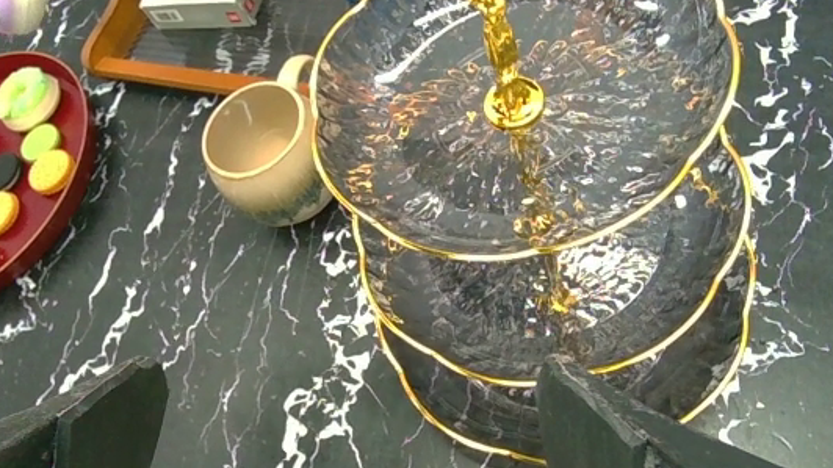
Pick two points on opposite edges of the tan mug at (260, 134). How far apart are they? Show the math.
Real span ≈ 10.9 cm
Edges: (254, 82), (272, 225)
Apparent span = √((272 - 254)² + (225 - 82)²) = 144 px
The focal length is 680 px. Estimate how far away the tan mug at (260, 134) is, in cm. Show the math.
Depth = focal length × real span / apparent span = 680 × 10.9 / 144 = 51.5 cm
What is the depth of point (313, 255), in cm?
54.5
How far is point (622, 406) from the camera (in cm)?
11.2
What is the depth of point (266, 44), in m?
0.65
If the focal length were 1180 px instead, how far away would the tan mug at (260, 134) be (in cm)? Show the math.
Depth = focal length × real span / apparent span = 1180 × 10.9 / 144 = 89.3 cm
